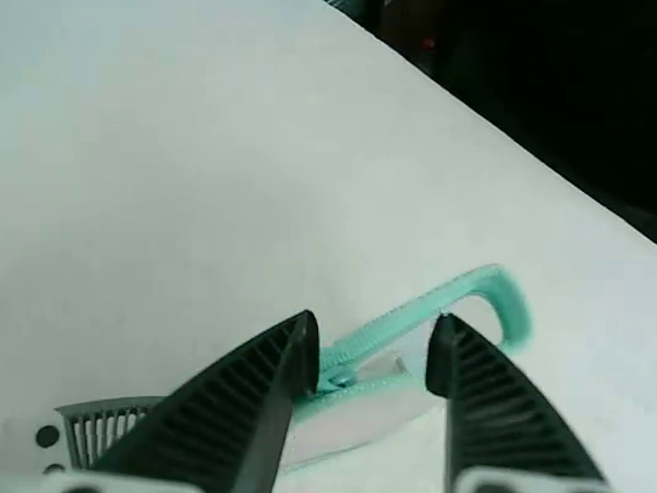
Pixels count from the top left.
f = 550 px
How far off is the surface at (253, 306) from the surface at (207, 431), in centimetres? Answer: 22.2 centimetres
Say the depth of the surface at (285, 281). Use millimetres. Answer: 322 millimetres
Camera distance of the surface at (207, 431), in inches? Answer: 3.7 inches
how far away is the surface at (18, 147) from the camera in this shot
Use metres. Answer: 0.340 metres
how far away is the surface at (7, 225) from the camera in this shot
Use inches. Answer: 12.6 inches
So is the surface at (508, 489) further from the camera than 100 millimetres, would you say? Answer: no
